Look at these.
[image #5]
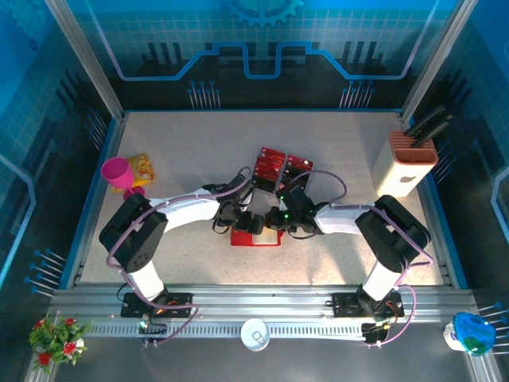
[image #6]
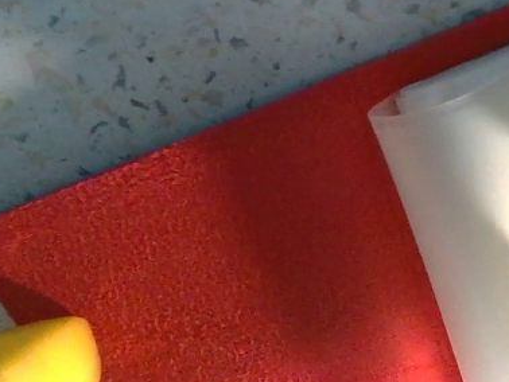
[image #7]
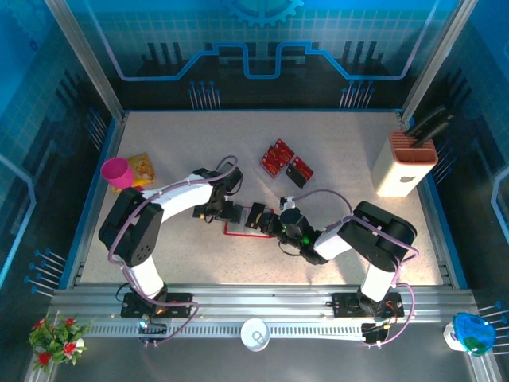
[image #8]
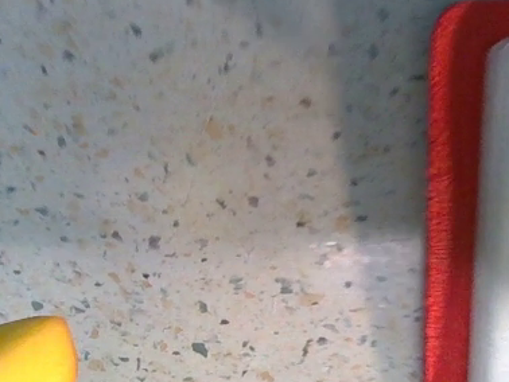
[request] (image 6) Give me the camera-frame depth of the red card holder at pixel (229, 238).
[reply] 9.6 centimeters
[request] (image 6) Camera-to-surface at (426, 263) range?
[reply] 10.1 centimeters
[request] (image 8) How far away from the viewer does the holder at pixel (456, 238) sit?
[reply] 10.2 centimeters
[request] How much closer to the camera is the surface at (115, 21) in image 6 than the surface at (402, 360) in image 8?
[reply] 3.4 centimeters
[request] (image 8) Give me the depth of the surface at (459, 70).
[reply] 8.8 centimeters
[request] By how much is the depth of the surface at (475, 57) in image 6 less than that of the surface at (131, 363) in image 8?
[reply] 4.3 centimeters
